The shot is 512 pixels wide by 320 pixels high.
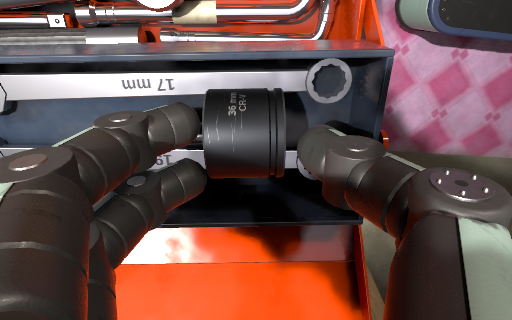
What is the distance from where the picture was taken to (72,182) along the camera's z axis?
8.5 centimetres

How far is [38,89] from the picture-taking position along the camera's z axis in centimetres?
17.3

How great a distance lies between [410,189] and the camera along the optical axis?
0.09 m

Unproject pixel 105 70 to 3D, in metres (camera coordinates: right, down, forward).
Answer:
(-0.087, -0.052, 0.174)

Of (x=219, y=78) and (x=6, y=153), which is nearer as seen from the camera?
(x=219, y=78)

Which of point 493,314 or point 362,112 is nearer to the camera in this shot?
point 493,314

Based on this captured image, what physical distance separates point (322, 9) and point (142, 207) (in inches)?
6.42

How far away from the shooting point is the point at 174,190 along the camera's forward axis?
0.466 ft

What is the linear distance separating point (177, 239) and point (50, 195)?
0.13 meters

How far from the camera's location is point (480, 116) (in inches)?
42.75

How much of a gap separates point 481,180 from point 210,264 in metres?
0.15

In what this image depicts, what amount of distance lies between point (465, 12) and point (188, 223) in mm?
830

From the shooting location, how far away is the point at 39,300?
0.05 m

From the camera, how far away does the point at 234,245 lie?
193 mm

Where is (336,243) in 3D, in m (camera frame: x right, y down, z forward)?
(0.052, 0.054, 0.193)

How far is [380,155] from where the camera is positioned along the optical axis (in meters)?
0.12

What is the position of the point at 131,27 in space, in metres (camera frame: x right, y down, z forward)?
(-0.082, -0.087, 0.197)

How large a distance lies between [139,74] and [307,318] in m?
0.17

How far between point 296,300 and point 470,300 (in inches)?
5.56

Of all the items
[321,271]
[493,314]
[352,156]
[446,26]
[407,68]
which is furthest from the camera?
[407,68]

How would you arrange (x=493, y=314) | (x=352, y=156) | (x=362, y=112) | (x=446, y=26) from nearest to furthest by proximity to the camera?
(x=493, y=314) < (x=352, y=156) < (x=362, y=112) < (x=446, y=26)

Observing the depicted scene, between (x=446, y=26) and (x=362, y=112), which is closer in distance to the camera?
(x=362, y=112)

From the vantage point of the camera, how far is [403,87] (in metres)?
1.03
